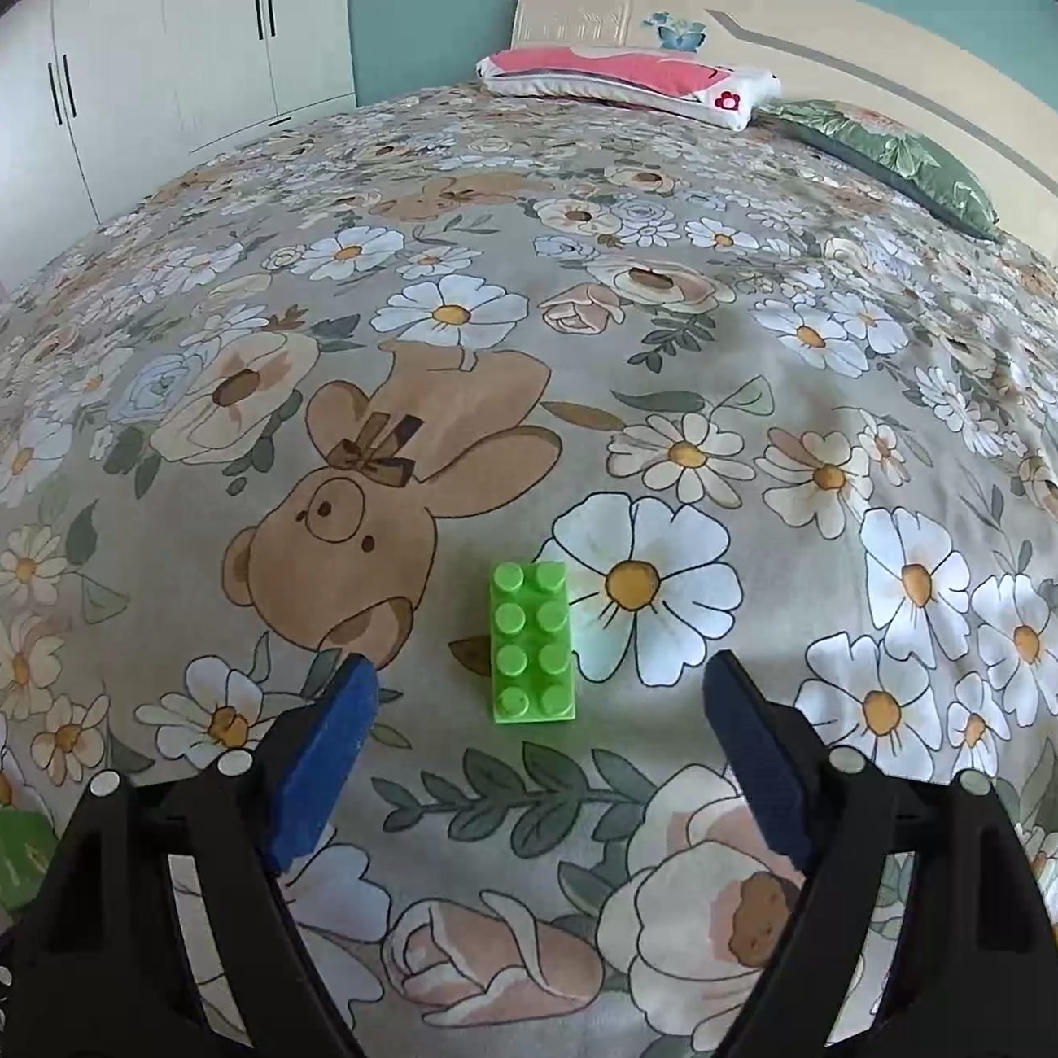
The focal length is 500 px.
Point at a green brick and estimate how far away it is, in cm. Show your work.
Location: (532, 642)
Edges: (529, 564), (534, 723)
Size in pixels = sqrt((534 - 529)^2 + (723 - 564)^2) = 159 px
True size ≈ 4.1 cm
Distance = focal length * true size / size in pixels = 500 * 4.1 / 159 = 12.9 cm
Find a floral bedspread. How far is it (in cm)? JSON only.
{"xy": [828, 391], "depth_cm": 21.1}
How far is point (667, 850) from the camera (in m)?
0.10
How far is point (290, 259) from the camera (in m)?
0.29
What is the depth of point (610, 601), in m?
0.14
